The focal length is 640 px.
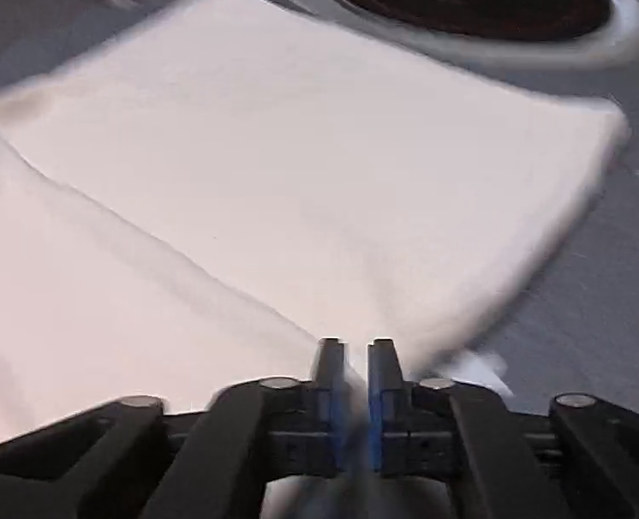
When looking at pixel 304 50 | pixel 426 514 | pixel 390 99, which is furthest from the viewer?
pixel 304 50

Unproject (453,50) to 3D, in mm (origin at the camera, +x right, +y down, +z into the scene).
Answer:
(84, -131, 378)

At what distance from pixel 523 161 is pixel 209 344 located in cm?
16.4

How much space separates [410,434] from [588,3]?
46.6 centimetres

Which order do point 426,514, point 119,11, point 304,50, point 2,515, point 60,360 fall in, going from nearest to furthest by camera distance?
point 2,515
point 426,514
point 60,360
point 304,50
point 119,11

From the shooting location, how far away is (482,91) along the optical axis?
1.048ft

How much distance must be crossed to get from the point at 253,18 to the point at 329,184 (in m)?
0.171

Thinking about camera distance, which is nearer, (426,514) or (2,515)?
(2,515)

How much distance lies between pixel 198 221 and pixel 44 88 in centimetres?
14.8

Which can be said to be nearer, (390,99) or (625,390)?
(625,390)

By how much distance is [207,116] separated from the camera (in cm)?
31.1

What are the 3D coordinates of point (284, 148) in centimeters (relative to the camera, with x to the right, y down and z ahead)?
(-1.6, -5.1, 29.1)

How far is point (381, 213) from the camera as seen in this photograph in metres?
0.257

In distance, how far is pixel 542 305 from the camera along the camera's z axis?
231 millimetres

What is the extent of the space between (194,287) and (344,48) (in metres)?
0.197

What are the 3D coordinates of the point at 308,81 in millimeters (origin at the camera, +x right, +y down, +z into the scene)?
(-6, -94, 331)

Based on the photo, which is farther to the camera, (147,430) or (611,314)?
(611,314)

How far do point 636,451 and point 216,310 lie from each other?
0.509 feet

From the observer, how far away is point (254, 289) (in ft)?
0.750

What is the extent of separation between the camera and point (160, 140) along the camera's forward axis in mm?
297

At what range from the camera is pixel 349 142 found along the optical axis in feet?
0.958

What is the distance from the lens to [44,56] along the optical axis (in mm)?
379

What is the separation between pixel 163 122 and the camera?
308mm
